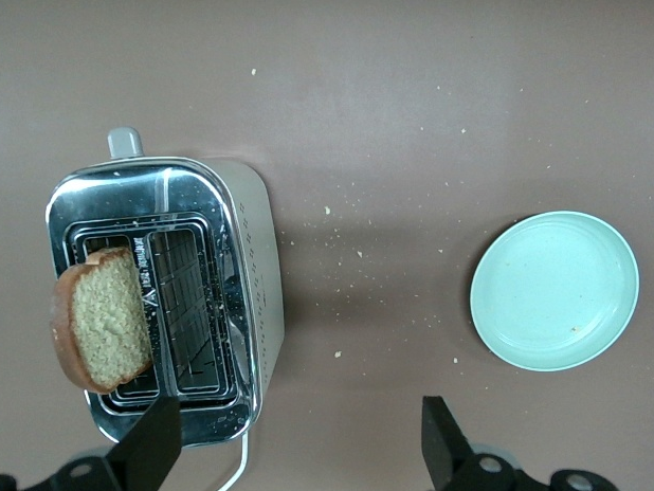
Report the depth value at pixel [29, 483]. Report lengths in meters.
Approx. 0.575 m
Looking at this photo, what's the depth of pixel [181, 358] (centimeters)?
Approx. 34.8 cm
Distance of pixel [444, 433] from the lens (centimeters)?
Approx. 12.0 cm
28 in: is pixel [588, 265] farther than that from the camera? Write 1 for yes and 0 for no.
0
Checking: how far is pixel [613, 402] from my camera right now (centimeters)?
Approx. 53.5 cm
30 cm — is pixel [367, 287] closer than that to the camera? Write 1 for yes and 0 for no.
0
